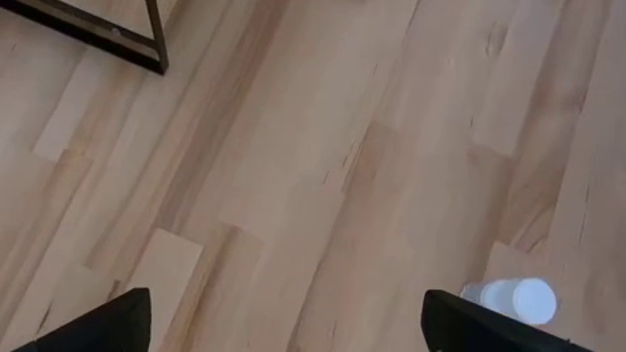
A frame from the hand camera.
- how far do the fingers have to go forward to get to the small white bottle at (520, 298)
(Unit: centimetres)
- About 17.4 centimetres, forward only.
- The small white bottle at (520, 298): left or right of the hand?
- From what I can see, right.
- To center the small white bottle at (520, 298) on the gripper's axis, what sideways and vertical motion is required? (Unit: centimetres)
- Shift 17.7 centimetres right and 8.8 centimetres down.
